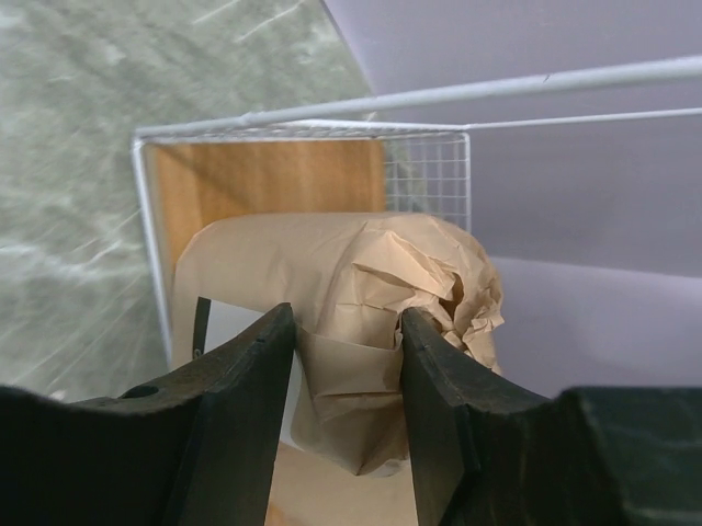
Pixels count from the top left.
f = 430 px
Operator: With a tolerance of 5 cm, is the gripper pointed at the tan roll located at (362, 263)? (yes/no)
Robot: yes
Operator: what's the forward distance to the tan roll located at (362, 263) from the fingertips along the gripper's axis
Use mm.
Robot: approximately 5 mm
